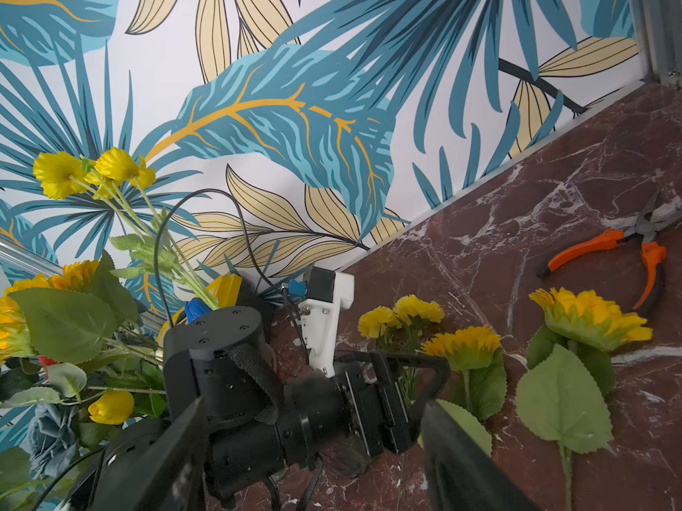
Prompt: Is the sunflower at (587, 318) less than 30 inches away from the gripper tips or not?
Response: Yes.

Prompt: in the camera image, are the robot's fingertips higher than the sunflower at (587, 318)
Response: No.

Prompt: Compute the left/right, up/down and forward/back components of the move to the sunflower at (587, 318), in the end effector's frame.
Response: Right by 10.4 inches, down by 3.5 inches and forward by 6.3 inches.

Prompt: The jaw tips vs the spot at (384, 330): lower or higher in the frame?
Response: Lower.

